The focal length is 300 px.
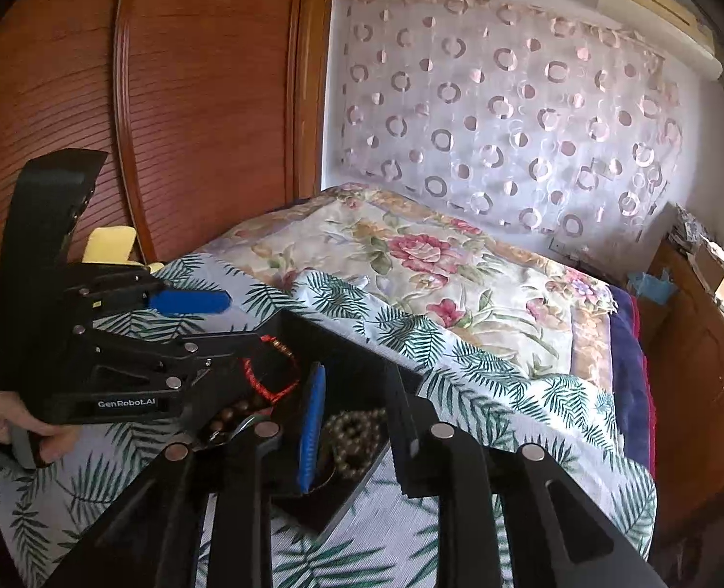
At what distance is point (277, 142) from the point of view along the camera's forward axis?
3.558 feet

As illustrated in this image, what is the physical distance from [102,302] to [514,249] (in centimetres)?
127.1

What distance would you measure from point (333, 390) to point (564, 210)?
6.175 feet

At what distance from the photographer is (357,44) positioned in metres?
1.534

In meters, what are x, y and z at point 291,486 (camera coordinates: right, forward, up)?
(-0.017, 0.059, -0.046)

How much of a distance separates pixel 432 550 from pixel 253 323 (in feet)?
0.884

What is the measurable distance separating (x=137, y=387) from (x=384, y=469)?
0.571 ft

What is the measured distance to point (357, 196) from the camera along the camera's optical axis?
49.82 inches

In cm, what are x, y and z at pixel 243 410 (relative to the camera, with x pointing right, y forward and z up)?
(-9.1, 20.6, -9.0)

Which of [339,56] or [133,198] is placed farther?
[339,56]

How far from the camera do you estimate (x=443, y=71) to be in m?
1.419

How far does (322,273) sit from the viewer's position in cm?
74.4

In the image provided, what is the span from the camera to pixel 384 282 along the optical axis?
84.7cm

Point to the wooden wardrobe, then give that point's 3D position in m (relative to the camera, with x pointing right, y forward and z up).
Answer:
(161,117), at (-0.579, 0.615, 0.521)

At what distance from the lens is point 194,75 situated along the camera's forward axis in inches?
24.80

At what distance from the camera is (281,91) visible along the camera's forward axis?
96.4cm

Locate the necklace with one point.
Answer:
(356, 433)

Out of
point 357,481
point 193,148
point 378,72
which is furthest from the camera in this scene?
point 378,72

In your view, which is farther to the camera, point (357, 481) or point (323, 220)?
point (323, 220)

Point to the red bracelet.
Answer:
(268, 385)
